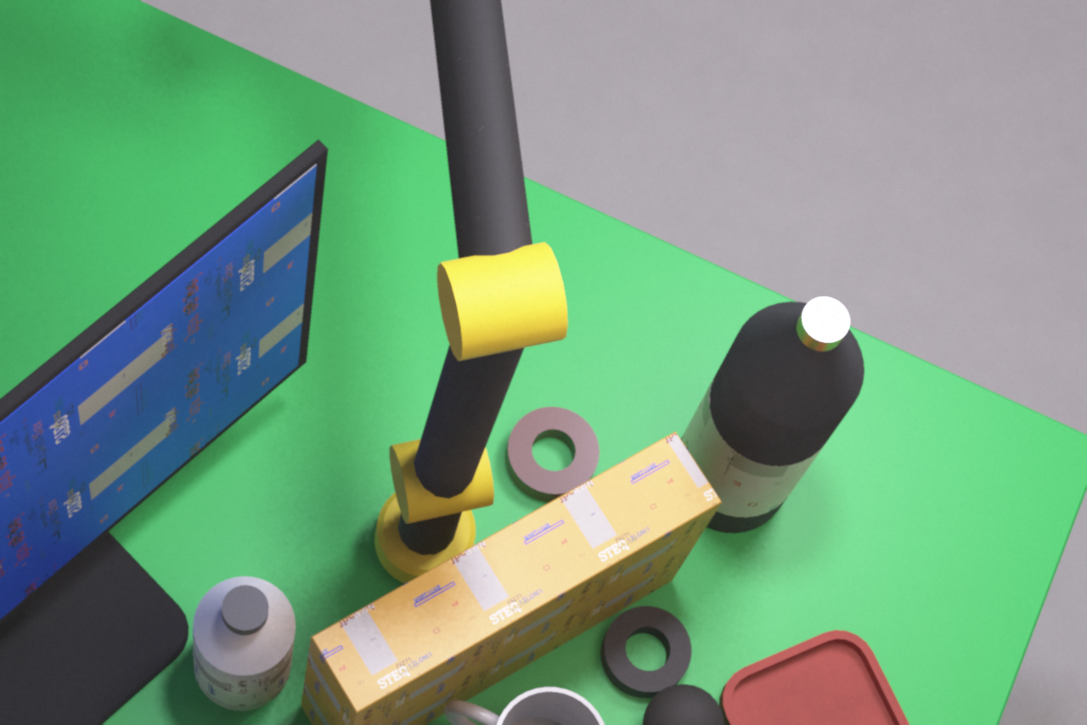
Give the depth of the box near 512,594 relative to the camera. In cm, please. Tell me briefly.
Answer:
Depth: 158 centimetres.
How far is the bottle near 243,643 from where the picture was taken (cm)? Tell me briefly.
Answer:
161 centimetres or so.
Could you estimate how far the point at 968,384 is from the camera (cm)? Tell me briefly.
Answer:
Somewhere near 188 centimetres.
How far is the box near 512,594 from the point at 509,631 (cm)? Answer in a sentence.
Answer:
I'd say 3 centimetres.
